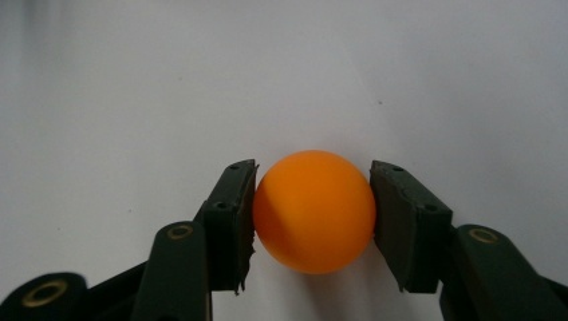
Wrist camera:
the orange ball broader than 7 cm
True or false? False
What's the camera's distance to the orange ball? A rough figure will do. 8 cm
